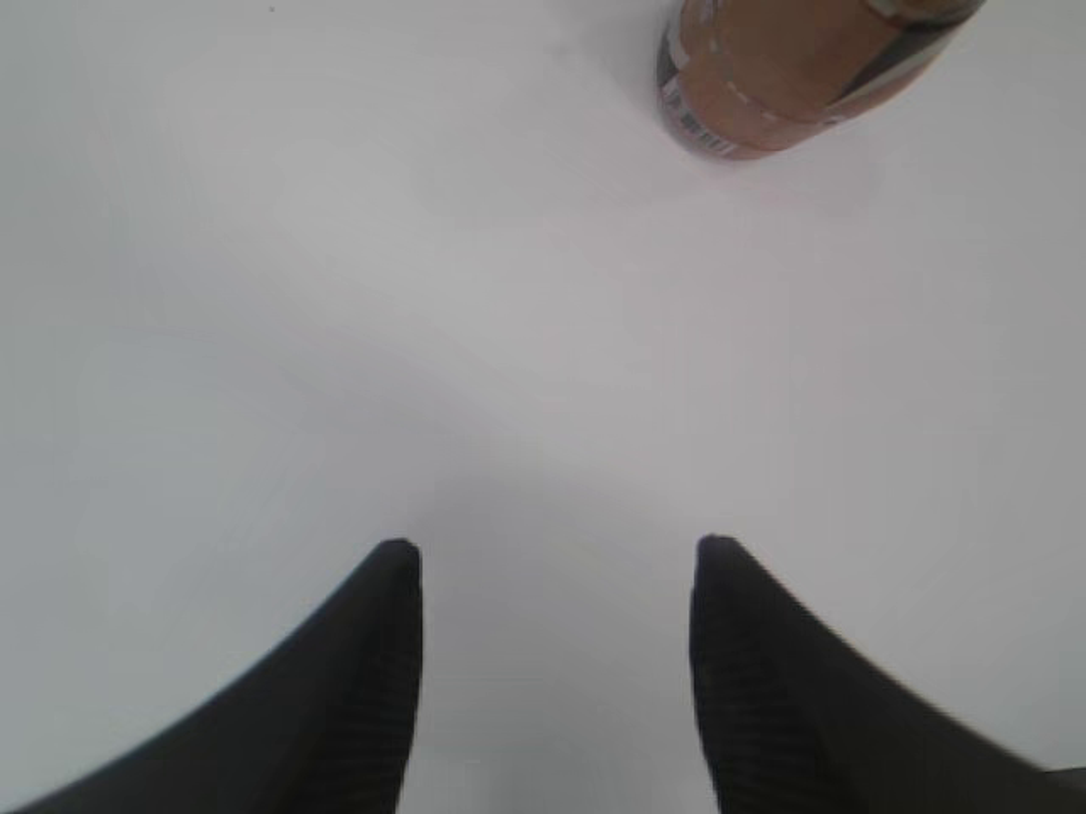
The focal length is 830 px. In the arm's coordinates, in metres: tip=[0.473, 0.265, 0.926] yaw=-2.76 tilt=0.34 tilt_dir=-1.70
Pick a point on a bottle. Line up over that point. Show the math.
Bottle: at (755, 75)
Going straight down, the gripper lands at: (471, 445)
Offset right in the image ~ 0.067 m
Offset up in the image ~ 0.102 m
Image right, in the arm's axes = (cos(yaw), sin(yaw)) = (cos(-2.76), sin(-2.76)) = (-0.928, -0.372)
Image up, in the arm's axes = (-sin(yaw), cos(yaw)) = (0.372, -0.928)
Move = offset right * image right + offset up * image up = 0.067 * (-0.928, -0.372) + 0.102 * (0.372, -0.928) = (-0.024, -0.120) m
Goal = tip + move = (0.473, 0.265) + (-0.024, -0.120) = (0.449, 0.145) m
Length of the move = sqrt((-0.024)**2 + (-0.120)**2) = 0.122 m
Lined up before moving (within 0.02 m)? 0.122 >= 0.02, so no
